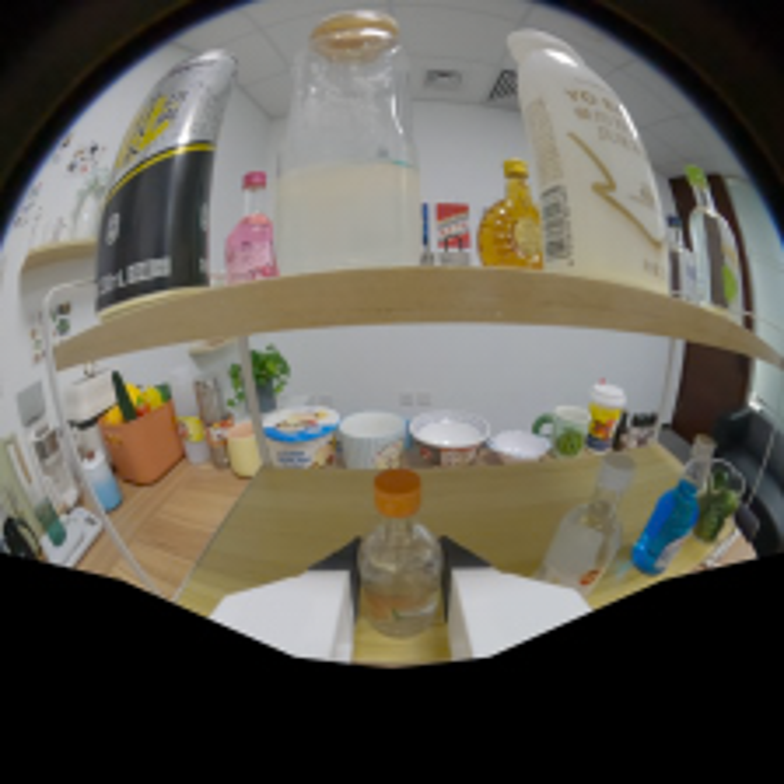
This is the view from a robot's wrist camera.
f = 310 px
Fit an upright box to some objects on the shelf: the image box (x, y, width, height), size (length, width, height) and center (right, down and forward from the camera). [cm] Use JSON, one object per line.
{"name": "clear glass bottle", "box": [536, 452, 98, 143], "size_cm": [3.8, 2.2, 10.0], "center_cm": [9.3, 8.1, 11.3]}

